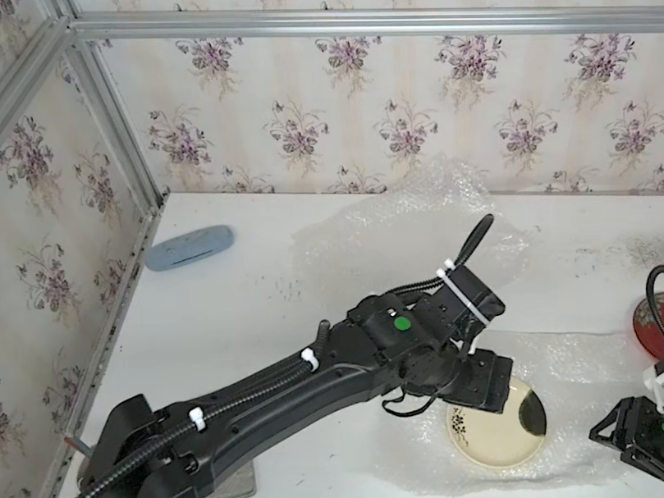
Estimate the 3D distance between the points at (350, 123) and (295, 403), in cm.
75.4
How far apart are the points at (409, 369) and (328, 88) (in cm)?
69.1
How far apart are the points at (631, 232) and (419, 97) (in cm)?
48.6
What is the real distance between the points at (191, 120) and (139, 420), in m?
0.81
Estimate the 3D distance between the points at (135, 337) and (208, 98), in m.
0.44
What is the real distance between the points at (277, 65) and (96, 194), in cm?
39.5
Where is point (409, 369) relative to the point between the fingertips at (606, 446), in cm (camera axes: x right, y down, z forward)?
-26.0, -15.6, -26.7
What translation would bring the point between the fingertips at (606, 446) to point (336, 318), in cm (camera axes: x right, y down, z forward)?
-39.6, -14.8, 22.0
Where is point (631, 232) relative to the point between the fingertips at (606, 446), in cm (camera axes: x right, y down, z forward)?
16.0, -30.1, 36.4
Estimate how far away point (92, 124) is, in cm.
105.8
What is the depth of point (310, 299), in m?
1.06
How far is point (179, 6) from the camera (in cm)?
95.9
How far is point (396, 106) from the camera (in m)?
1.12
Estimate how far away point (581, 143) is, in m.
1.19
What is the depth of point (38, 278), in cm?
90.9
